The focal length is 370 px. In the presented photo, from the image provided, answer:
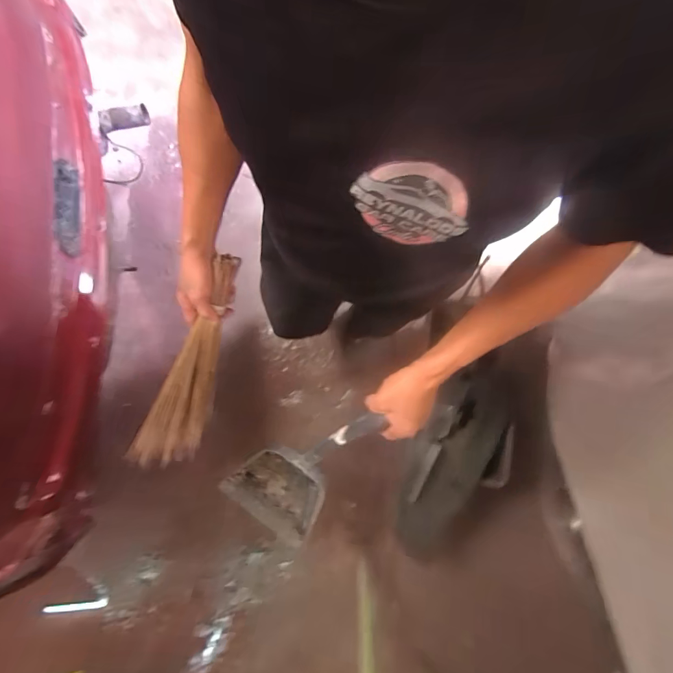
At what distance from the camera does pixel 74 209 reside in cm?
76.1

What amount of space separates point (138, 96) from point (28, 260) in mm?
1357

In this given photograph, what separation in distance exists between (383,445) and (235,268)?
1.08 meters

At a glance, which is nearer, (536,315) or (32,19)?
(536,315)

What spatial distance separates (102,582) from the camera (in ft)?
4.23

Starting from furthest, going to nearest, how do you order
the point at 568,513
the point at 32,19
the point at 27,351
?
the point at 568,513
the point at 32,19
the point at 27,351

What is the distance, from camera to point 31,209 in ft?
2.23

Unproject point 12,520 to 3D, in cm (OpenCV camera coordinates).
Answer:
(-58.6, 33.4, 66.6)

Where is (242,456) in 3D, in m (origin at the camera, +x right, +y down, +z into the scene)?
(-0.371, 0.474, 1.458)

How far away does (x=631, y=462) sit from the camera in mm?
931

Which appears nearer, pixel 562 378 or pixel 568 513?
pixel 562 378

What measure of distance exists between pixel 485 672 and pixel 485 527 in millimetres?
400

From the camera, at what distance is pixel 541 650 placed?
3.504 ft

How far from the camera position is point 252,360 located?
5.190 feet

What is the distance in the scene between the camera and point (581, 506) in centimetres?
103.1

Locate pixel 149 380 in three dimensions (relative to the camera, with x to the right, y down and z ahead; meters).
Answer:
(-0.708, 0.168, 1.394)

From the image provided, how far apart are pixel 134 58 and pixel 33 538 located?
1875 millimetres

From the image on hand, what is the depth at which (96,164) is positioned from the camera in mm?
851

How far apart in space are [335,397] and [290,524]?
501mm

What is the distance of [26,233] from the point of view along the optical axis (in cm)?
66.3

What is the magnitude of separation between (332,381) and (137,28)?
1.79 meters

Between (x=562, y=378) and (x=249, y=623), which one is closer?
(x=562, y=378)

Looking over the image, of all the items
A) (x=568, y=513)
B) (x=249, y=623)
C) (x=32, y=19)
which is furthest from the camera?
(x=249, y=623)
